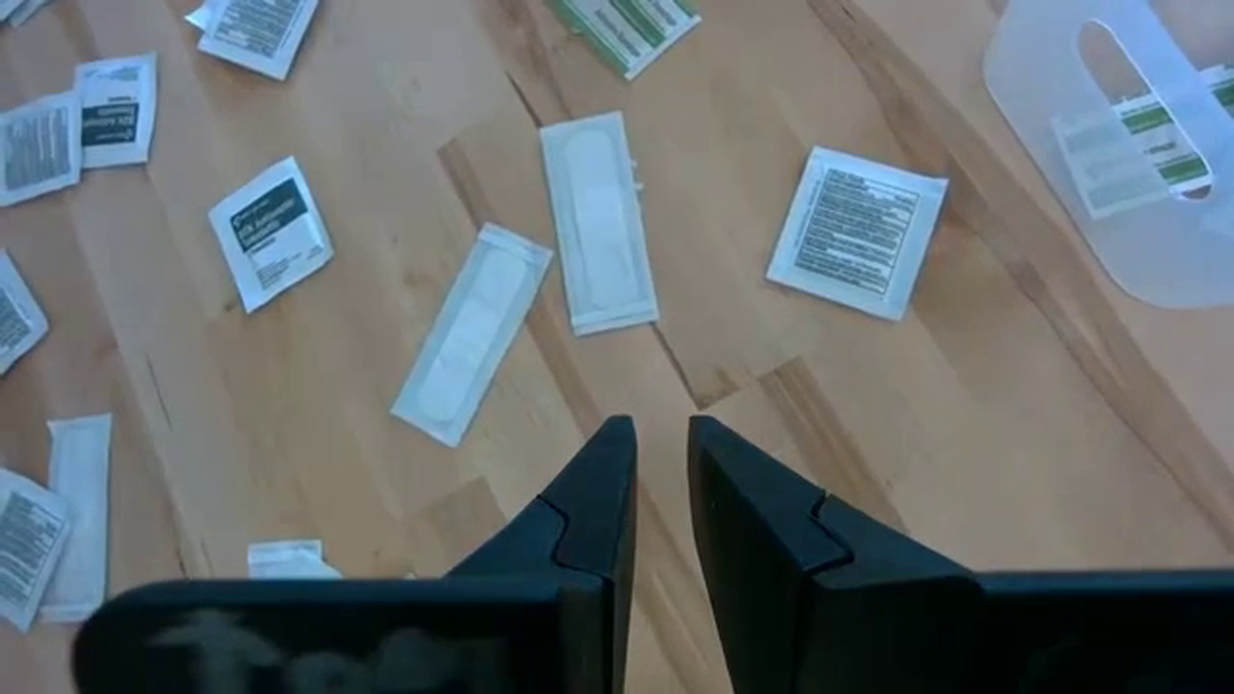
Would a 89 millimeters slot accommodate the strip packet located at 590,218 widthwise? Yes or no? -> yes
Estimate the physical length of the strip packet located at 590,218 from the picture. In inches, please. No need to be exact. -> 4 inches
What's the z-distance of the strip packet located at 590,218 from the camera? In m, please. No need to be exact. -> 0.26 meters
